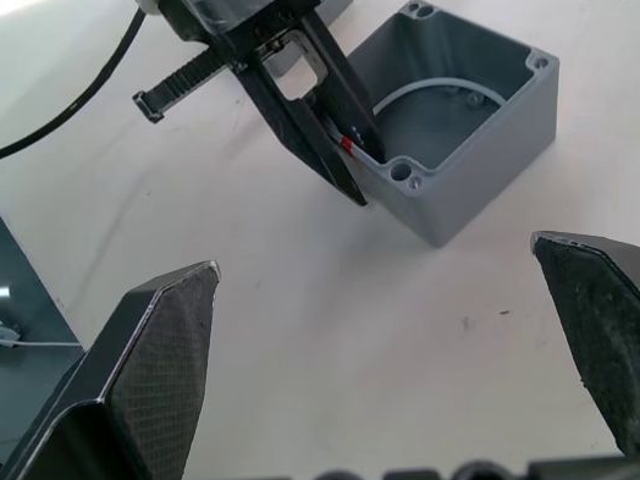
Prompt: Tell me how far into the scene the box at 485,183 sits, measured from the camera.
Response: around 7.0 inches

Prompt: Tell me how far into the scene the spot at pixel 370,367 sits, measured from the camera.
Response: around 7.0 inches

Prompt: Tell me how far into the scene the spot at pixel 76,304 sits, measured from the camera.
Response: around 9.8 inches

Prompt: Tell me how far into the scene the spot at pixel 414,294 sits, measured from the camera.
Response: around 7.3 inches

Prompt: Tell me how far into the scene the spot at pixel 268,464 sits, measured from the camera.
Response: around 6.9 inches

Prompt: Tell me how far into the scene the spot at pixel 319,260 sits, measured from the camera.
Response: around 8.1 inches

